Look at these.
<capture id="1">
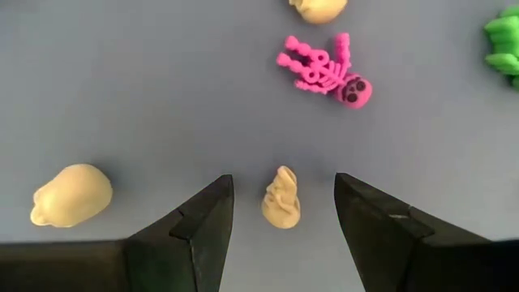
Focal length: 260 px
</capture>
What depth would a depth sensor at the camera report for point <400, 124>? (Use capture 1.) Point <400, 124> sits 0.106 m from the camera.
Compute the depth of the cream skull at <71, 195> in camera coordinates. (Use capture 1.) From where the picture was taken, the cream skull at <71, 195> is about 0.091 m away.
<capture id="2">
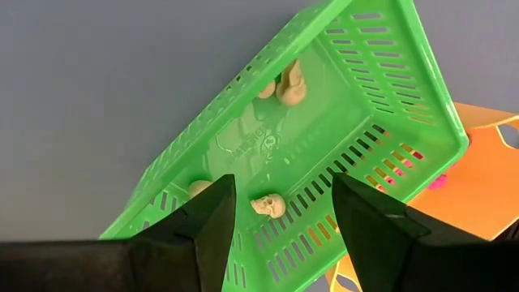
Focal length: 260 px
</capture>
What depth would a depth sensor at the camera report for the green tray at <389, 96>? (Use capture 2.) The picture puts the green tray at <389, 96> at a depth of 0.144 m.
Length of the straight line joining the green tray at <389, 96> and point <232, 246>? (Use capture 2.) The green tray at <389, 96> and point <232, 246> sit about 0.130 m from each other.
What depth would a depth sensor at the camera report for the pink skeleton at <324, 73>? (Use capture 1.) The camera sees the pink skeleton at <324, 73> at a depth of 0.088 m.
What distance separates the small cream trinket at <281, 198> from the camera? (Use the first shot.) The camera is separated from the small cream trinket at <281, 198> by 0.102 m.
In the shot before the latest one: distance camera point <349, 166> From the lens, point <349, 166> is about 0.111 m away.
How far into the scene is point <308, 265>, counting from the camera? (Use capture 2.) The camera's distance to point <308, 265> comes out to 0.155 m.
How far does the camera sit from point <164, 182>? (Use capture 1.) Along the camera's viewing axis, point <164, 182> is 0.109 m out.
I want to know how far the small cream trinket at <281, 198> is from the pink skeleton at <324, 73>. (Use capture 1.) The distance separating the small cream trinket at <281, 198> and the pink skeleton at <324, 73> is roughly 0.048 m.
